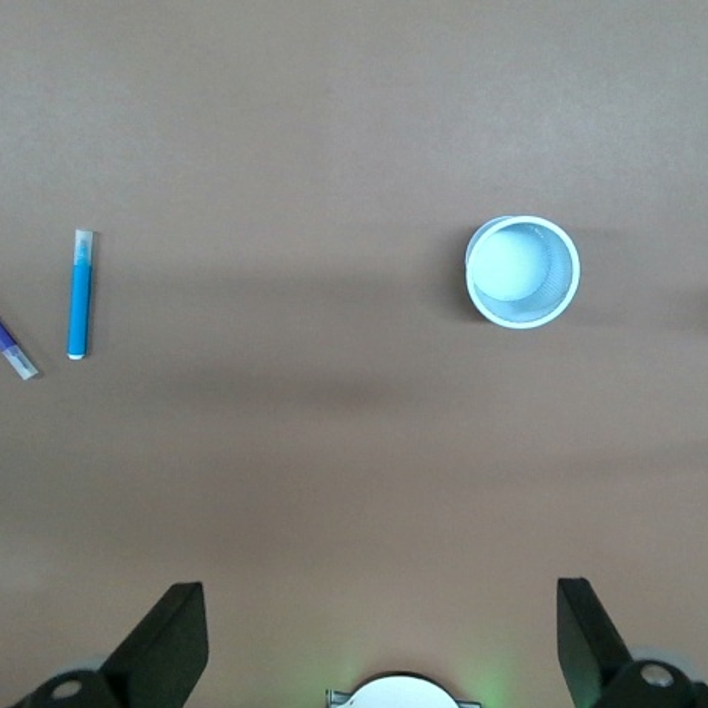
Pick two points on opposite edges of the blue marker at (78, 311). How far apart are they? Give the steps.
True size ≈ 12.8 cm
Opposite edges: (76, 359), (84, 231)
Size in pixels = √((84 − 76)² + (359 − 231)²) = 128 px
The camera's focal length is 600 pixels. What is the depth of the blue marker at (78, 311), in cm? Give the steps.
Depth = focal length × true size ÷ size in pixels = 600 × 12.8 ÷ 128 = 60.0 cm
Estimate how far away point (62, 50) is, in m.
0.531
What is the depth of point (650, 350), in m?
0.582
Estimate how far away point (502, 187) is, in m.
0.546
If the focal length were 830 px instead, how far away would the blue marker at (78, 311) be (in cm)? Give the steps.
Depth = focal length × true size ÷ size in pixels = 830 × 12.8 ÷ 128 = 83.0 cm
